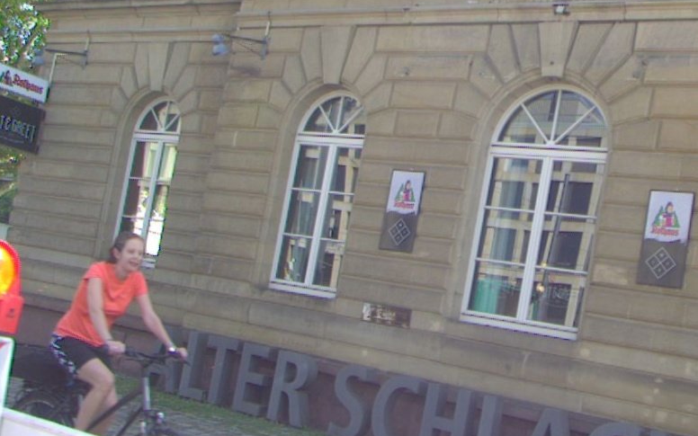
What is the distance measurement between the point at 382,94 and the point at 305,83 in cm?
137

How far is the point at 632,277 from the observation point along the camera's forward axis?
30.4 ft

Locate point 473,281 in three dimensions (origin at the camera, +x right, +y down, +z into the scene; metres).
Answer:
(1.55, 0.76, 10.93)

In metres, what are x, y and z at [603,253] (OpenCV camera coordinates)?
(2.80, 0.37, 9.55)

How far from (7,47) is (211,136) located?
3343 centimetres

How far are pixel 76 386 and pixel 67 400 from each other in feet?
0.31

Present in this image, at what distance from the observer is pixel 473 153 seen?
35.6ft

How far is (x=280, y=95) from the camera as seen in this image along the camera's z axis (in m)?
12.9

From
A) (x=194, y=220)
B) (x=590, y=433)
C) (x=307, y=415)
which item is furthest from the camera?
(x=194, y=220)

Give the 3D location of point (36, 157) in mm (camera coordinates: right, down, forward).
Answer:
(-5444, -979, 16872)

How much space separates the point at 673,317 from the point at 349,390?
3935 mm

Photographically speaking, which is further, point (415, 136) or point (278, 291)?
point (278, 291)

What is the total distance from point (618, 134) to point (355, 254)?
375cm

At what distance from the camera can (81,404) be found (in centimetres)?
571

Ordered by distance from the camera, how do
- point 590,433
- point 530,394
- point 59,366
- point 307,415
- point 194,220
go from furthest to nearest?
1. point 194,220
2. point 307,415
3. point 530,394
4. point 590,433
5. point 59,366

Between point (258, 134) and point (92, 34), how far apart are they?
5036mm

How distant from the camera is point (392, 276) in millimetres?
11155

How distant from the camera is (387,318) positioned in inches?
439

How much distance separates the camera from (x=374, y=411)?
10.3 m

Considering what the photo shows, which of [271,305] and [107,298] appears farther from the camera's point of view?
[271,305]

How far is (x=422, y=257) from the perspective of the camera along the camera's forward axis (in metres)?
10.9

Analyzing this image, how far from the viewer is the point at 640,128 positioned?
9.57m

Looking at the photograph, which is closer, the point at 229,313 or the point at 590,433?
the point at 590,433
